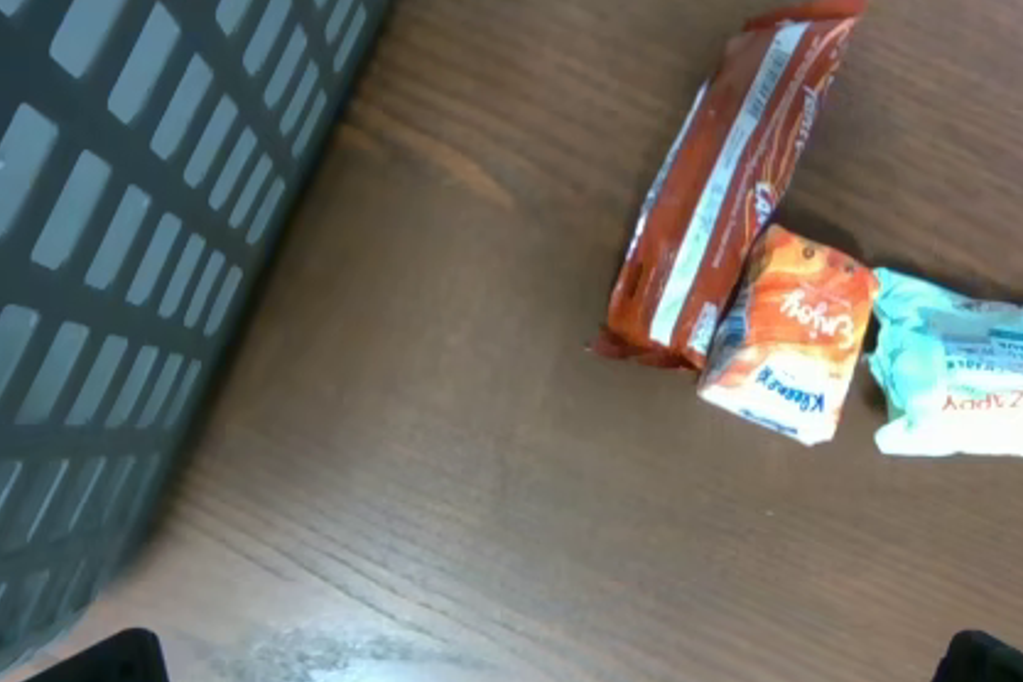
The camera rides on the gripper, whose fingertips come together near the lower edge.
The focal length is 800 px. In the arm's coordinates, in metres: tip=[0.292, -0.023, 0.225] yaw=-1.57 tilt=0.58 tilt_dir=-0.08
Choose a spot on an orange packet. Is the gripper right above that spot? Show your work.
Orange packet: at (793, 329)
Spot straight below the gripper: (514, 545)
Error right in the image: about 0.105 m
Error up in the image: about 0.085 m
Image right, in the arm's axes = (cos(yaw), sin(yaw)) = (cos(-1.57), sin(-1.57)) = (0.001, -1.000)
Image up, in the arm's axes = (-sin(yaw), cos(yaw)) = (1.000, 0.001)
Move = error right * image right + error up * image up = 0.105 * (0.001, -1.000) + 0.085 * (1.000, 0.001) = (0.085, -0.105) m
Goal = tip + move = (0.292, -0.023) + (0.085, -0.105) = (0.377, -0.128) m
Length of the move = sqrt(0.085^2 + (-0.105)^2) = 0.135 m
Lined up (within 0.02 m)? 0.135 >= 0.02, so no
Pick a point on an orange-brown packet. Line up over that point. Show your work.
Orange-brown packet: at (722, 182)
Spot straight below the gripper: (514, 545)
Error right in the image: about 0.078 m
Error up in the image: about 0.143 m
Image right, in the arm's axes = (cos(yaw), sin(yaw)) = (cos(-1.57), sin(-1.57)) = (0.001, -1.000)
Image up, in the arm's axes = (-sin(yaw), cos(yaw)) = (1.000, 0.001)
Move = error right * image right + error up * image up = 0.078 * (0.001, -1.000) + 0.143 * (1.000, 0.001) = (0.143, -0.078) m
Goal = tip + move = (0.292, -0.023) + (0.143, -0.078) = (0.435, -0.101) m
Length of the move = sqrt(0.143^2 + (-0.078)^2) = 0.163 m
Lined up already (within 0.02 m)? 0.163 >= 0.02, so no
